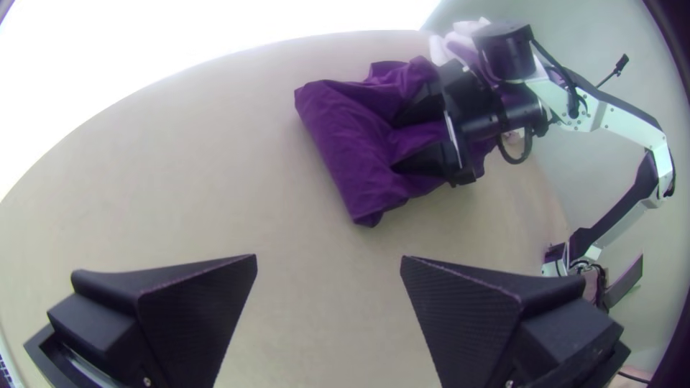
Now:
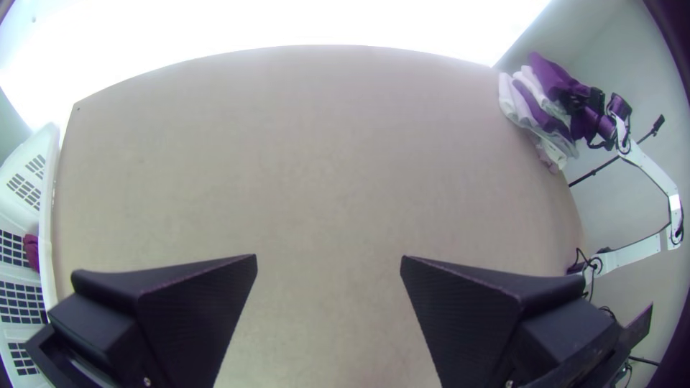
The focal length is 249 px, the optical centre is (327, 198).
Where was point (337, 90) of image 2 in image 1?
[196, 138]
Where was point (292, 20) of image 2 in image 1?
[164, 38]
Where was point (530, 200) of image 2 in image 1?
[490, 194]
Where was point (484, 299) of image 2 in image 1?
on the gripper
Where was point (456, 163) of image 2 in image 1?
hidden
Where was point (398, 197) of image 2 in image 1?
[299, 280]
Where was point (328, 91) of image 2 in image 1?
[184, 145]
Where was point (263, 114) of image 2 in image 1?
[114, 211]
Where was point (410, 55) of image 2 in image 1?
[304, 43]
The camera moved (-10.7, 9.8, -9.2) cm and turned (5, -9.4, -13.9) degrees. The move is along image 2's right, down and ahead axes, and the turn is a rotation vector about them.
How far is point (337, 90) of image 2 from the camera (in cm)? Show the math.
Match in image 1: (196, 138)
Lens distortion: too large to triangulate
Depth ≈ 37.4 cm
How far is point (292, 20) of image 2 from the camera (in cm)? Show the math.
Match in image 1: (164, 38)
Lens distortion: too large to triangulate
Depth ≈ 54.3 cm
